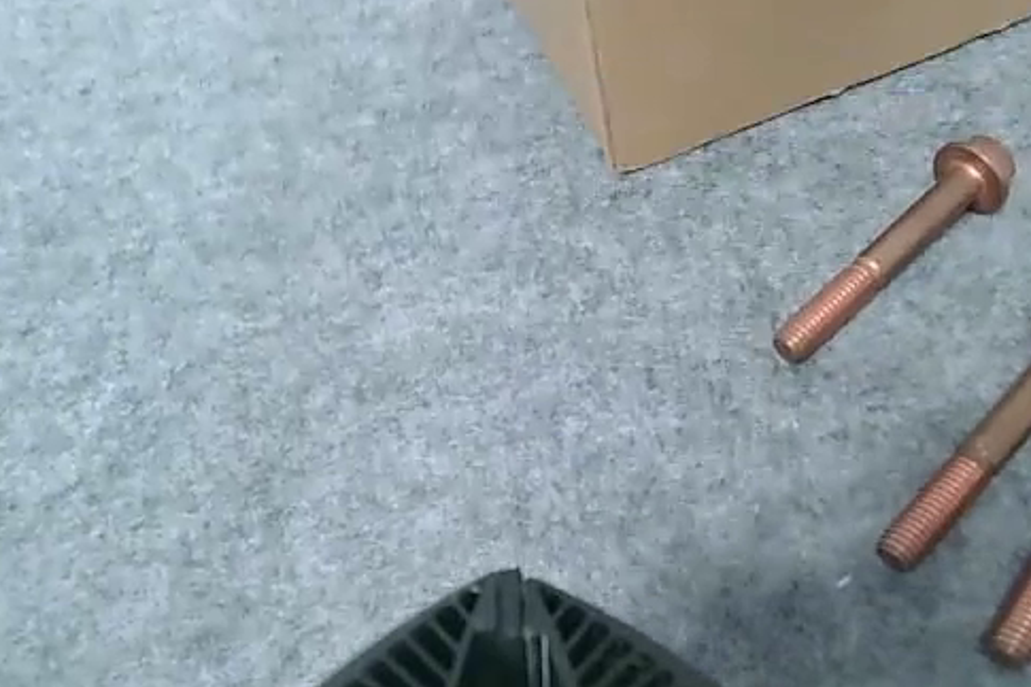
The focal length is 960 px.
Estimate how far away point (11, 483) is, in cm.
24.9
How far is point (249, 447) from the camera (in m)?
0.24
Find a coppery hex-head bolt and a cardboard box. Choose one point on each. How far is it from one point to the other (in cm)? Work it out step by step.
Coppery hex-head bolt: at (974, 171), depth: about 23.6 cm
Cardboard box: at (685, 32), depth: about 23.7 cm
Offset across the image: about 7.9 cm
Depth offset = 23.7 - 23.6 = 0.1 cm
Distance = sqrt(offset across the image^2 + depth offset^2) = sqrt(7.9^2 + 0.1^2) = 7.9 cm
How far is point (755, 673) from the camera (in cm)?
19.7
